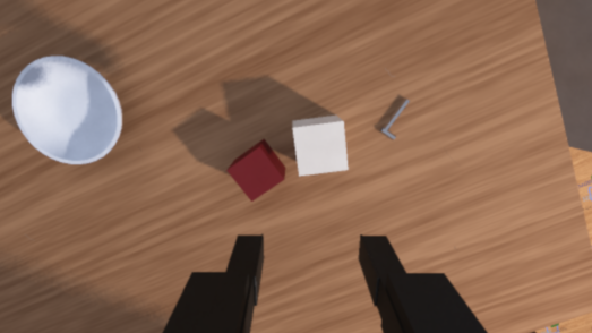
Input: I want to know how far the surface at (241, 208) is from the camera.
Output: Approximately 27.0 centimetres
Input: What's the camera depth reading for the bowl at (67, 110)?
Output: Approximately 23.8 centimetres
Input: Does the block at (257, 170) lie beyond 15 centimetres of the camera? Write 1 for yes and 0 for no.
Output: 1
